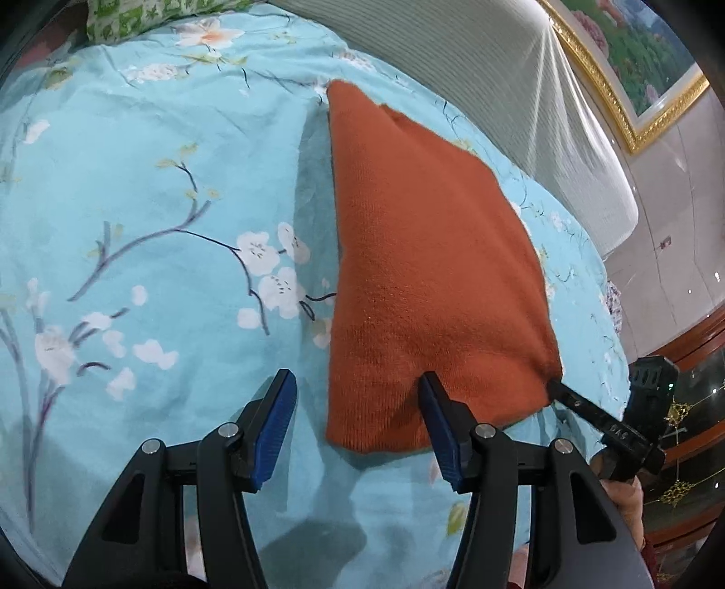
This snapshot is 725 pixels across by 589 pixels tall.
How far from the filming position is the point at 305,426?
0.125 meters

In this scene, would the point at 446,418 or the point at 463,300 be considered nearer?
the point at 446,418

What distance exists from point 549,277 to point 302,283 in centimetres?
49.0

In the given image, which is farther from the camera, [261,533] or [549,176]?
[549,176]

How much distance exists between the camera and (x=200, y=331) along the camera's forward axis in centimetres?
11.6

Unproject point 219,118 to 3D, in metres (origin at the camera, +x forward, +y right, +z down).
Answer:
(0.175, -0.115, -0.154)

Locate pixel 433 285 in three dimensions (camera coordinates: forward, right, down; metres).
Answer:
(0.142, 0.039, -0.009)

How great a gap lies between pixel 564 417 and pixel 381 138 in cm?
36.8

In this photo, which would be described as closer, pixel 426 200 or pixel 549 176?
pixel 426 200

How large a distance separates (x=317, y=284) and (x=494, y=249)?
0.462 ft

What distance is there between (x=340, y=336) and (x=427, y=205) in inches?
4.03

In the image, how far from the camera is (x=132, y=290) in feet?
0.333

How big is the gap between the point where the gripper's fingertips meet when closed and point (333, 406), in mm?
20

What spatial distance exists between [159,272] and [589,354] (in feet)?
2.151

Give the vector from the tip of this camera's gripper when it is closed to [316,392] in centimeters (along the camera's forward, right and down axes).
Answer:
(0.5, -2.0, 1.0)

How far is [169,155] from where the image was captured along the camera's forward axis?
13.9cm

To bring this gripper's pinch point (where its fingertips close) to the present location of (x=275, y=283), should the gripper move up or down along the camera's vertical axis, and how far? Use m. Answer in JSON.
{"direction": "up", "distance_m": 0.046}

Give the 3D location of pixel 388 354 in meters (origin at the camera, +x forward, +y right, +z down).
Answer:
(0.120, 0.013, 0.022)

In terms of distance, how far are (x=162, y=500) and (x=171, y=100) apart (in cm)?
27.4

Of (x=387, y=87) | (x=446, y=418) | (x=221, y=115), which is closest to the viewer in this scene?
(x=446, y=418)

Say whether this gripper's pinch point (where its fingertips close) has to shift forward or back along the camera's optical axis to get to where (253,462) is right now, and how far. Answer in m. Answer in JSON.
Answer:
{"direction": "back", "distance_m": 0.065}

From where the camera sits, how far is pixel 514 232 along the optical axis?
24.9cm

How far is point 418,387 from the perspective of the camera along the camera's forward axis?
11.9cm

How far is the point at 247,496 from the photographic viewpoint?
0.311ft

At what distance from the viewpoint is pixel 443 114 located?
43.9 centimetres

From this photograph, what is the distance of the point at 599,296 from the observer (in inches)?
26.77

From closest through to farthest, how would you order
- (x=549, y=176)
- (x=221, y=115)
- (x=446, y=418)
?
(x=446, y=418) < (x=221, y=115) < (x=549, y=176)
